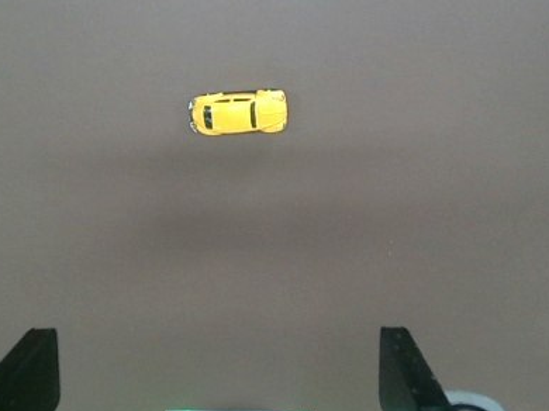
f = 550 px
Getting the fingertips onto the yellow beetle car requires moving 1.1 inches to the left, 1.7 inches up and 17.2 inches forward.
